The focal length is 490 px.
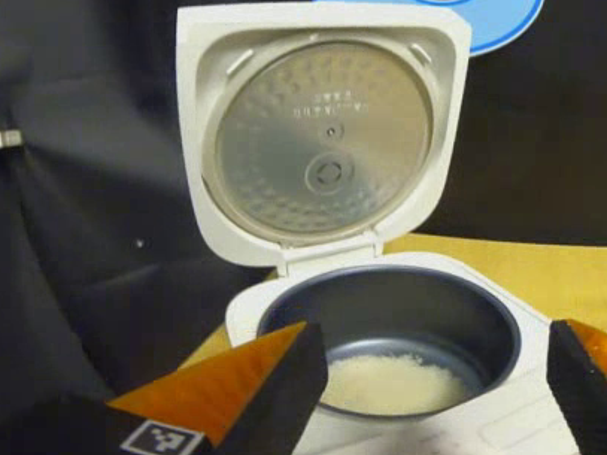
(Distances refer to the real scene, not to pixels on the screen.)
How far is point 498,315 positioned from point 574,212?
357 mm

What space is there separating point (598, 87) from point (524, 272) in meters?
0.332

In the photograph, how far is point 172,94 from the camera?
0.692m

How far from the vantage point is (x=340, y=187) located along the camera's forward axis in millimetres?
417

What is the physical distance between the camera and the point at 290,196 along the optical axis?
405 mm

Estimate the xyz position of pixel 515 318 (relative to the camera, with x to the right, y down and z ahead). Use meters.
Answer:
(0.162, 0.090, 0.353)

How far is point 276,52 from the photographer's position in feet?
1.023

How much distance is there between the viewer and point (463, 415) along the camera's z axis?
23.4cm

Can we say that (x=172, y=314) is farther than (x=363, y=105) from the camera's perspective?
Yes

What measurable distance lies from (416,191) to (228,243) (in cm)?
18.5

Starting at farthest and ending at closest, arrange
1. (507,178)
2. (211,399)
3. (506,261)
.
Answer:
(506,261), (507,178), (211,399)

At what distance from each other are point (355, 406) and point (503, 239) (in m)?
0.432

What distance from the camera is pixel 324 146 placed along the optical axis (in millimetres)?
384

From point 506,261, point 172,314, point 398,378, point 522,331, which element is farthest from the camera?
point 172,314

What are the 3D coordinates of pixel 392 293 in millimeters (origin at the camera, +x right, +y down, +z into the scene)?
(82, 73, 453)

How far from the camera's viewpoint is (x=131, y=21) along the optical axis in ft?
2.093

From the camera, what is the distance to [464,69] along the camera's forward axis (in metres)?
0.369

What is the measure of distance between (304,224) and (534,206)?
1.284ft

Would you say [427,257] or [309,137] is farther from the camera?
[427,257]

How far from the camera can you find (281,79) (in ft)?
1.085

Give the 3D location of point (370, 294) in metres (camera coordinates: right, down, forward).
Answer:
(0.061, 0.074, 0.454)

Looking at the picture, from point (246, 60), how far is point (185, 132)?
7.1 cm

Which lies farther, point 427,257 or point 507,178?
point 507,178
